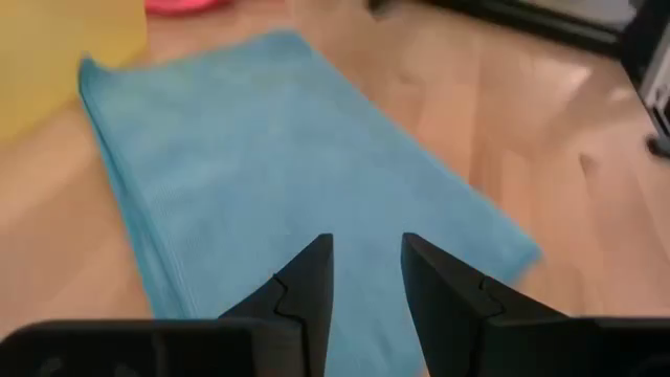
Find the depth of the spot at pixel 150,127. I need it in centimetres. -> about 23.7 centimetres
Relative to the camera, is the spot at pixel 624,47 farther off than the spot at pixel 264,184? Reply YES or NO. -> YES
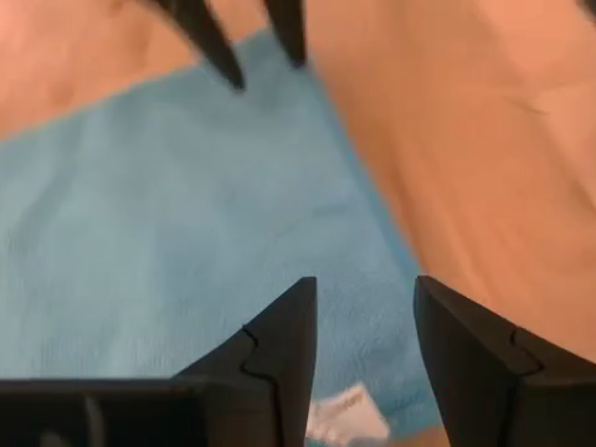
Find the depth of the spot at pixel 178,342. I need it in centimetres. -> about 15.9 centimetres
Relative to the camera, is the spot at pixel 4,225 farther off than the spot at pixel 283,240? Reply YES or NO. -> YES
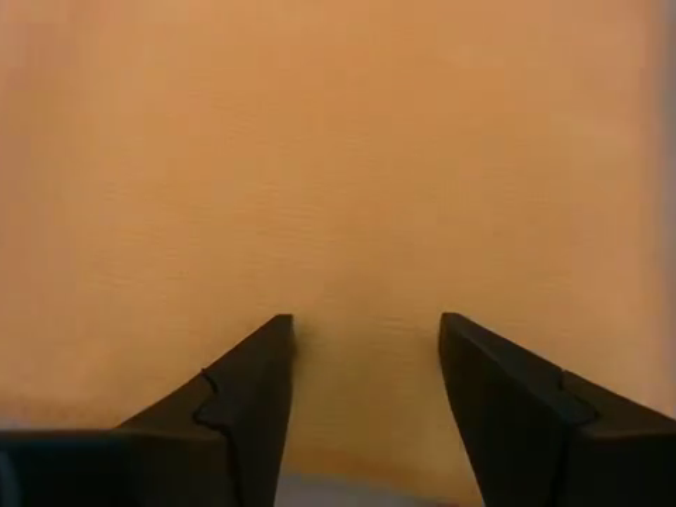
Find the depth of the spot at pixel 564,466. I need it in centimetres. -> about 6.1 centimetres
